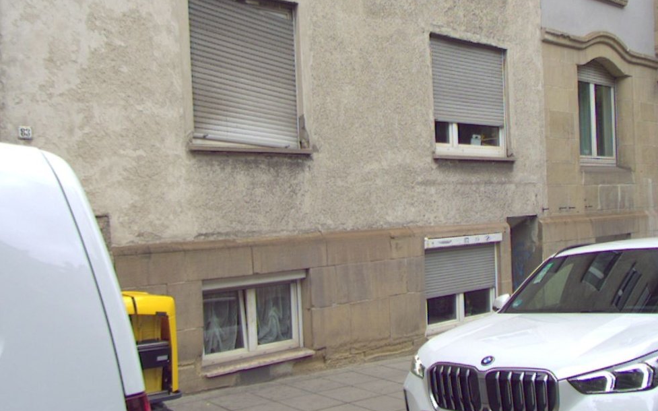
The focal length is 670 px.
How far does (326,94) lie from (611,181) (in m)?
7.06

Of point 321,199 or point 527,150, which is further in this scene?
point 527,150

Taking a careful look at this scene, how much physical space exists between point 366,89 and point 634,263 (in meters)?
4.34

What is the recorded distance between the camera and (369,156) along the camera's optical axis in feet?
28.1

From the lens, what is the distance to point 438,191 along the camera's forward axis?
9435 mm

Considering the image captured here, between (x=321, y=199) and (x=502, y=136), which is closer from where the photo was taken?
(x=321, y=199)

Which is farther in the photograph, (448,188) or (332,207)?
(448,188)

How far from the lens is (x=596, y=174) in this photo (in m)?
12.4

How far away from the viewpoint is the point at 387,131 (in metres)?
8.79

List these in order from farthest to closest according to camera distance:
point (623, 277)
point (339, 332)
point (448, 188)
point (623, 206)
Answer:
point (623, 206) > point (448, 188) > point (339, 332) > point (623, 277)

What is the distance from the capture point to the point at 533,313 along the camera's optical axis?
15.4 ft

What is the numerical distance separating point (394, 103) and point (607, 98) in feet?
22.5

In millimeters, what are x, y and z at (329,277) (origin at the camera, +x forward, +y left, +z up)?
(7927, -14, -828)

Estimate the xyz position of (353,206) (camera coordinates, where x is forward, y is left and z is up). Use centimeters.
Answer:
(838, -32, -2)

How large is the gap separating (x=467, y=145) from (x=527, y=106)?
1.57m

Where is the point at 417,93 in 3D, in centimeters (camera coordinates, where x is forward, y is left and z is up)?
(920, -122, 145)

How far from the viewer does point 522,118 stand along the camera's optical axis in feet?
35.7

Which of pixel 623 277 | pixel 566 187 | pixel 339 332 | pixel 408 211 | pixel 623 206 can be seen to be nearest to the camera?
pixel 623 277

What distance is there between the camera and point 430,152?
9378mm

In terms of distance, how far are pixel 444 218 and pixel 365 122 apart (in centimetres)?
194

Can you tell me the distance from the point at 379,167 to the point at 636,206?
717cm

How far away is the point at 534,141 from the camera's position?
11094 millimetres

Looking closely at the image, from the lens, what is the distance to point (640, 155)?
13598 mm
